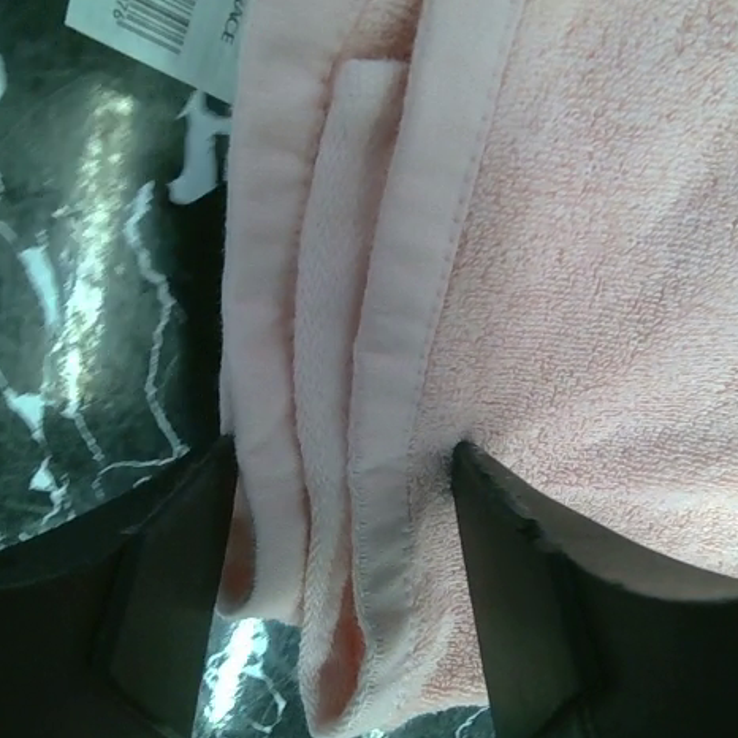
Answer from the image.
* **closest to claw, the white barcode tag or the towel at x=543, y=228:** The towel.
